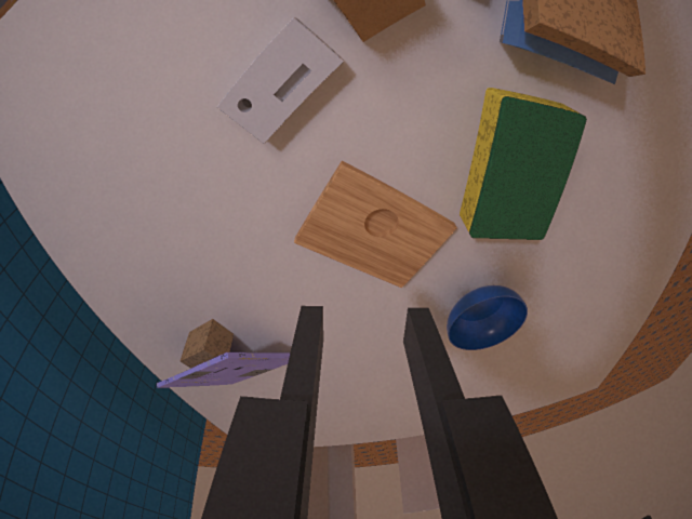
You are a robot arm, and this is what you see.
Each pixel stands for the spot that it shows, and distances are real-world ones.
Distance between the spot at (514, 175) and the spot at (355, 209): 124 mm
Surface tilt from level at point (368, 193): 0°
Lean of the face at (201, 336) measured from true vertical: 1°
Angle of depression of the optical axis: 50°
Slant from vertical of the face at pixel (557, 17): 66°
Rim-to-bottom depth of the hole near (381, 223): 7 mm
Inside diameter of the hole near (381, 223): 28 mm
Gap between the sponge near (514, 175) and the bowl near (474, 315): 66 mm
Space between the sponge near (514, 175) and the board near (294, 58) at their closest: 103 mm
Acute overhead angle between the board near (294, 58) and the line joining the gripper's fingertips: 46°
